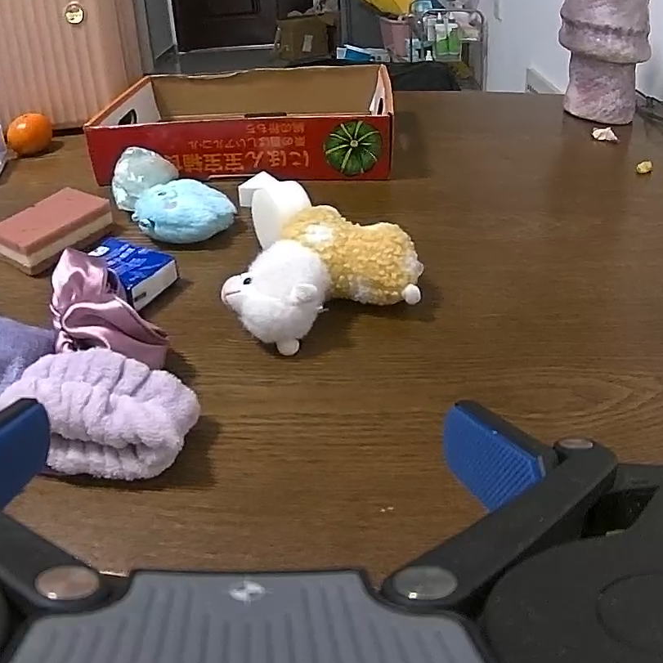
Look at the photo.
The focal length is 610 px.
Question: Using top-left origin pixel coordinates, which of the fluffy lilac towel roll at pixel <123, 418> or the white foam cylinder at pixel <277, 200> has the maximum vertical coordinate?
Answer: the fluffy lilac towel roll

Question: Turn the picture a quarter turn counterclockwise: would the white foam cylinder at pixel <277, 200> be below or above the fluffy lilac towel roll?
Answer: above

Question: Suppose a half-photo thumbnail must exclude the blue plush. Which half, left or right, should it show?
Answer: right

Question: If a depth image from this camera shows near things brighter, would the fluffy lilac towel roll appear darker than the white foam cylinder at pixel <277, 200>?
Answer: no

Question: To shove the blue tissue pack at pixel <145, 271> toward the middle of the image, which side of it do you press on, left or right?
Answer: left

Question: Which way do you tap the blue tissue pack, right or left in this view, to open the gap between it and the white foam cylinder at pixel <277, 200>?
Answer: left

